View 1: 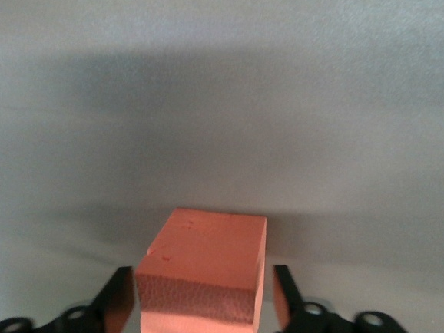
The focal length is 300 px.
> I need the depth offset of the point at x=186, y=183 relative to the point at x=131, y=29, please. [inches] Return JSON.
{"answer_in": 1.0}
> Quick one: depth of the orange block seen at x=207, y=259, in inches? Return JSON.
{"answer_in": 5.6}
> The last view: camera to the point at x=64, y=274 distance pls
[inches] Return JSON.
{"answer_in": 9.4}
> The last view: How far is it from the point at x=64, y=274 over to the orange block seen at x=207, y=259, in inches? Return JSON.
{"answer_in": 6.3}
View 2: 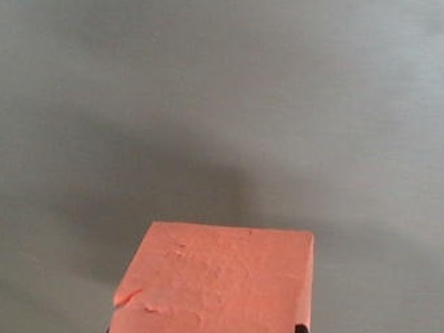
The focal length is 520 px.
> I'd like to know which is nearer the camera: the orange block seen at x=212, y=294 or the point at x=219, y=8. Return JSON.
{"answer": "orange block seen at x=212, y=294"}
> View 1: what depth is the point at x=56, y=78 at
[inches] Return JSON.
{"answer_in": 7.2}
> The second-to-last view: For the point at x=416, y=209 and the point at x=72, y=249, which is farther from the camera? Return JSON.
{"answer": "point at x=72, y=249"}
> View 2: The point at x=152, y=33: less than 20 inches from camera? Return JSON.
{"answer": true}
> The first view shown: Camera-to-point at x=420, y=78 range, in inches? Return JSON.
{"answer_in": 5.5}
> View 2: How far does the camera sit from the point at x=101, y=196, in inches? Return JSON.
{"answer_in": 10.0}
